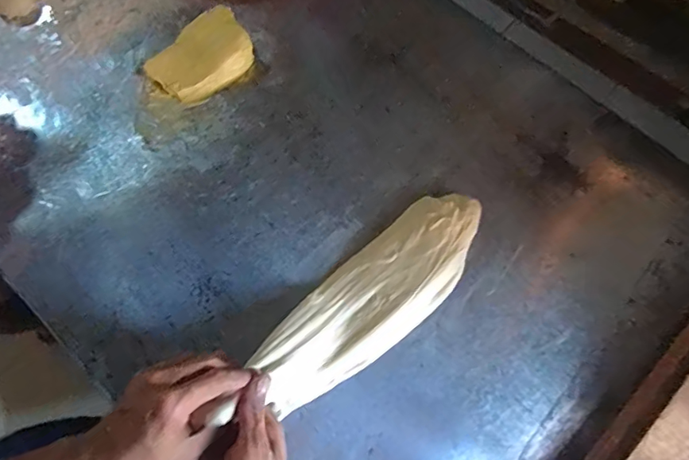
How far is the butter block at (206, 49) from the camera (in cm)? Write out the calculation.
Opposite edges: (160, 91), (246, 30)
Real size ≈ 12.6 cm
Apparent size = √((246 - 160)² + (91 - 30)²) = 105 px
Focal length ≈ 490 px
Depth = focal length · real size / apparent size = 490 · 12.6 / 105 = 58.8 cm
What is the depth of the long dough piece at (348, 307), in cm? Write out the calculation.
Opposite edges: (265, 397), (480, 211)
Real size ≈ 28.2 cm
Apparent size = √((480 - 265)² + (397 - 211)²) = 284 px
Depth = focal length · real size / apparent size = 490 · 28.2 / 284 = 48.7 cm
